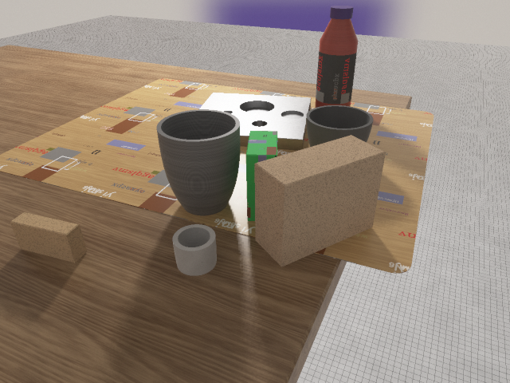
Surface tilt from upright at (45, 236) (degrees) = 0
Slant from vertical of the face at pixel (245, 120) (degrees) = 90
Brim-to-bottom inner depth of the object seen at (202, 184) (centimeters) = 7.3
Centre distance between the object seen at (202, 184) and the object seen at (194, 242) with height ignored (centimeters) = 8.5
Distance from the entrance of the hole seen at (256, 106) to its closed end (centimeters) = 1.0
